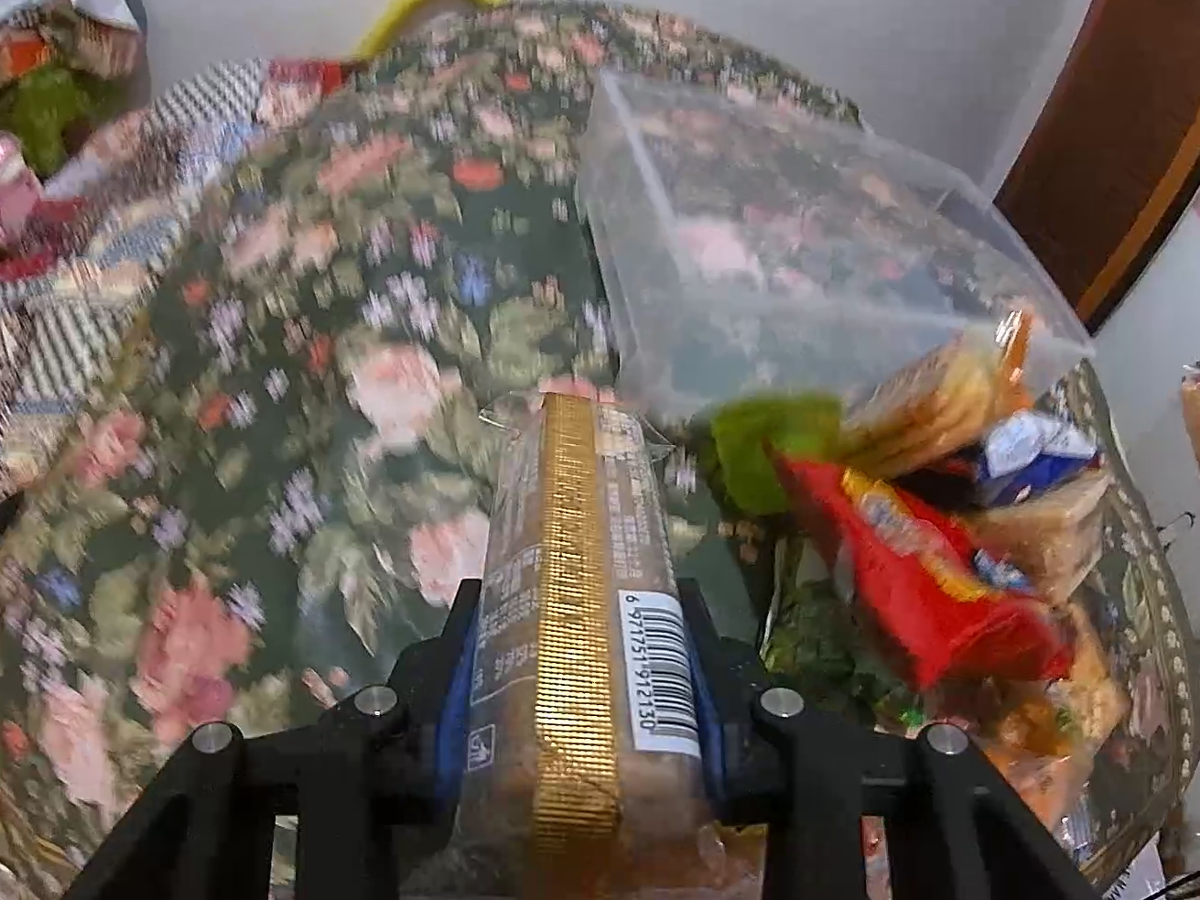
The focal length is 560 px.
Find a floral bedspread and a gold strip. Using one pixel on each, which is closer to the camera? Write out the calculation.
Floral bedspread: at (263, 506), depth ≈ 17.3 cm
Gold strip: at (573, 807), depth ≈ 6.4 cm
Depths: 6.4 < 17.3
Closer: gold strip
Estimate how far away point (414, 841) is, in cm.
6.5
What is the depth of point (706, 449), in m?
0.217
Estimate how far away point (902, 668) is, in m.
0.097
